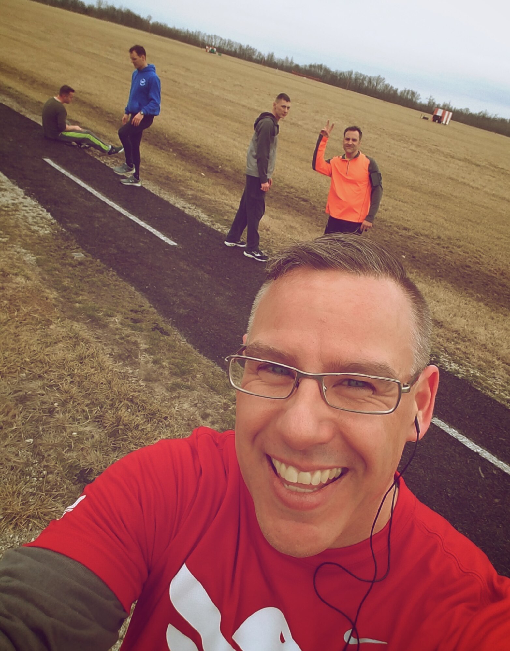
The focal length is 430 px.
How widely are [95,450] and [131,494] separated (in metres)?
1.89

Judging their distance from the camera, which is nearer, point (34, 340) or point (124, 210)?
point (34, 340)

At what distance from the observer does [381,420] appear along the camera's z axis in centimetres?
137

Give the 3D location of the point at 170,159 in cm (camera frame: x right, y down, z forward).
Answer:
(-245, -482, 1241)

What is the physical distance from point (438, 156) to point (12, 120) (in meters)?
21.7

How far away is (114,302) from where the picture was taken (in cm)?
521

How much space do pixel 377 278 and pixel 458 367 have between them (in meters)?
4.65

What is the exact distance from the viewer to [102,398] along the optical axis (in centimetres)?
378

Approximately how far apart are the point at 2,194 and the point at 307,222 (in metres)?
6.32

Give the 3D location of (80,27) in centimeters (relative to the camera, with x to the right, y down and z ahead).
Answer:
(-1664, -2839, 4066)

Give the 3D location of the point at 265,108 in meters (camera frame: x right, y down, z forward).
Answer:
(0.63, -12.66, 24.84)

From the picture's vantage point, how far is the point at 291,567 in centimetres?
142

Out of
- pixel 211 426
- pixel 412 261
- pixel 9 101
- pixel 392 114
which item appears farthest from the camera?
pixel 392 114

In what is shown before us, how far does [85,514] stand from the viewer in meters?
1.49

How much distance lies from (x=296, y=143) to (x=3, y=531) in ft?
63.0

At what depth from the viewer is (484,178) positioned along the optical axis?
21.9 meters

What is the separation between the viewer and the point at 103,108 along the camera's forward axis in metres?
16.2

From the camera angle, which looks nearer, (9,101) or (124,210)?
(124,210)

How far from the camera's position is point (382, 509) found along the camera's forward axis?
1534 millimetres

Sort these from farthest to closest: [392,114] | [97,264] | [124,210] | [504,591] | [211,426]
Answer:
1. [392,114]
2. [124,210]
3. [97,264]
4. [211,426]
5. [504,591]

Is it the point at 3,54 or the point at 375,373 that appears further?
the point at 3,54

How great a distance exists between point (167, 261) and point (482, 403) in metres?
4.68

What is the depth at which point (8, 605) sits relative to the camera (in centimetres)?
126
